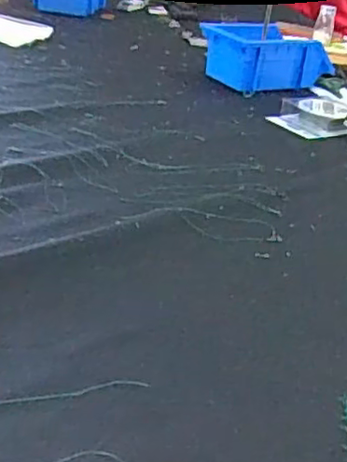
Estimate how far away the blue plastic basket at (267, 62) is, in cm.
98.5
